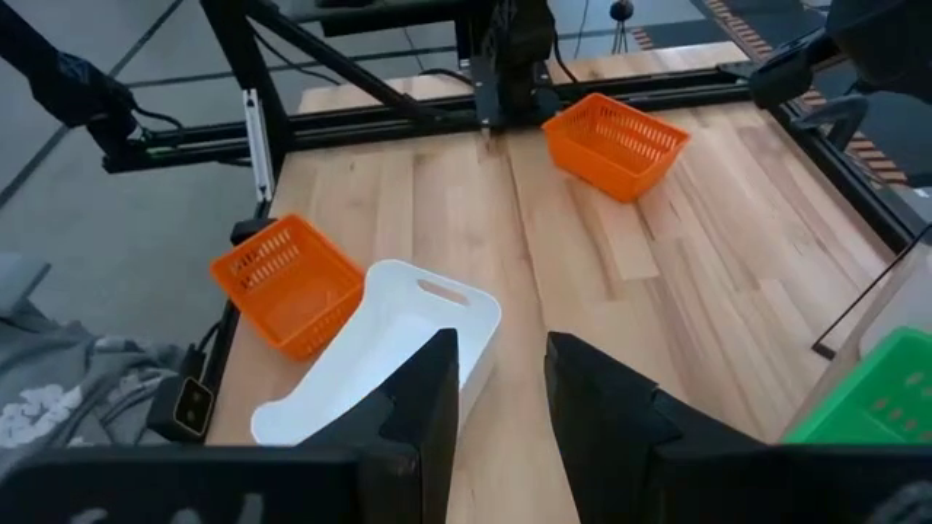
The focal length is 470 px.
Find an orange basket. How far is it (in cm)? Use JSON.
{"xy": [613, 144], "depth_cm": 65.2}
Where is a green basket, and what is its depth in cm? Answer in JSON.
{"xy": [875, 412], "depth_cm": 23.9}
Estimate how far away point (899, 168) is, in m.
1.76
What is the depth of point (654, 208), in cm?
57.9
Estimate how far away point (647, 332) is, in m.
0.47
